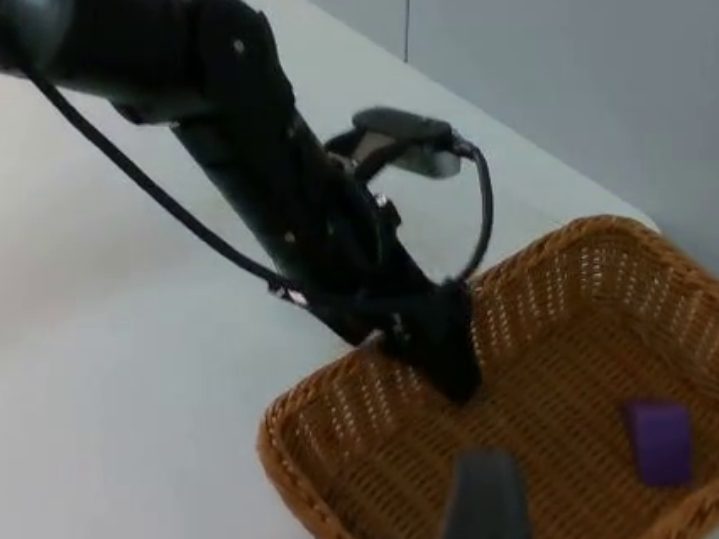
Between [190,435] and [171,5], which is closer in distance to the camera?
[171,5]

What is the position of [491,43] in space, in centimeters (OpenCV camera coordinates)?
(10.8, -18.5, 83.4)

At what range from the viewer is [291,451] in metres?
0.58

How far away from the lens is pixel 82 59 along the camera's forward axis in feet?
1.41

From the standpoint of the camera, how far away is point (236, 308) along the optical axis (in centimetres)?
70.8

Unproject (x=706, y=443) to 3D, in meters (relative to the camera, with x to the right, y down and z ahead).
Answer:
(0.212, 0.107, 0.630)

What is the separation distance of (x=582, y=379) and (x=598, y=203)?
0.19m

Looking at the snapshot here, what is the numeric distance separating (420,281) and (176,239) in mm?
243

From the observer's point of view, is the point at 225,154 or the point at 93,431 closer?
the point at 225,154

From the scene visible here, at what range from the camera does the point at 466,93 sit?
89.4 centimetres

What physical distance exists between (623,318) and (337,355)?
7.71 inches

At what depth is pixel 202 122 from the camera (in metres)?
0.48

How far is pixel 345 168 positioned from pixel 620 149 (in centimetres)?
30.7

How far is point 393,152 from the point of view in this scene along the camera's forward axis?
57.0 centimetres

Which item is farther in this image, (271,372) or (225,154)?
(271,372)

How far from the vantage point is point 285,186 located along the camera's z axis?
50.9 centimetres

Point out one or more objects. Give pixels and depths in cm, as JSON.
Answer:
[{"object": "block", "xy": [658, 440], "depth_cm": 61.1}, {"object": "basket", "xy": [303, 462], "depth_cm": 59.1}]

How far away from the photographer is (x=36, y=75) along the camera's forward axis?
0.42 metres
